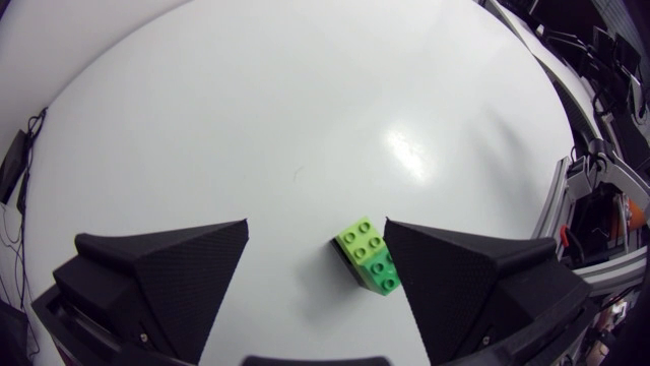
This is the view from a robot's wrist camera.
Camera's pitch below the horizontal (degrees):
71°
